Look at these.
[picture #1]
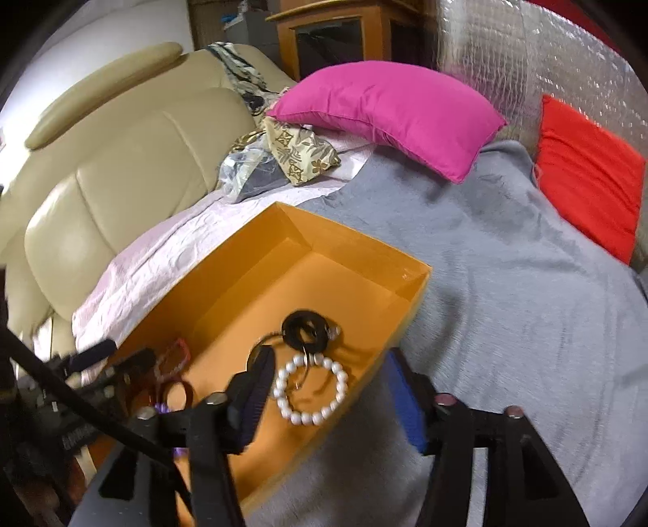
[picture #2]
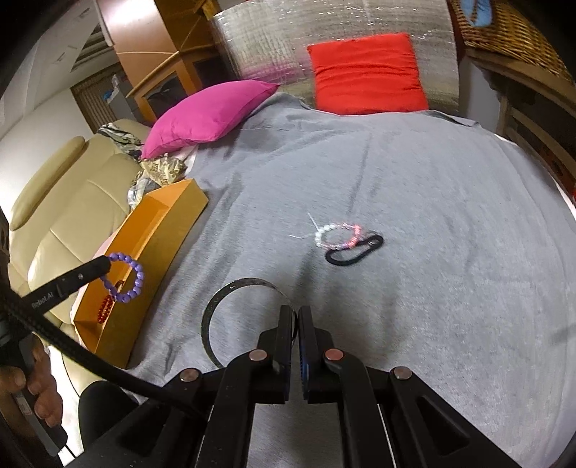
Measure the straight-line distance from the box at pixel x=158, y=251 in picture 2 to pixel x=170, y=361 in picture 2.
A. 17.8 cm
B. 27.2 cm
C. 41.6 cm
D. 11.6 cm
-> A
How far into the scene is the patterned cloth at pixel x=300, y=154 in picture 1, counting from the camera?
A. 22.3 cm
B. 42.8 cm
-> B
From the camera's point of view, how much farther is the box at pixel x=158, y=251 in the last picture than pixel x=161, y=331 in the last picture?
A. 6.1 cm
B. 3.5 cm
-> A
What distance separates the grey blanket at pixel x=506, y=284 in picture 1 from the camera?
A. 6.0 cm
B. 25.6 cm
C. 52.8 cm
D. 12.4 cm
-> B
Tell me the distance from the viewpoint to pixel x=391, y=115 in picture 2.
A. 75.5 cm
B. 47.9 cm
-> B
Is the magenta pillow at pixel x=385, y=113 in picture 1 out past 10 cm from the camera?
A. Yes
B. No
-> A
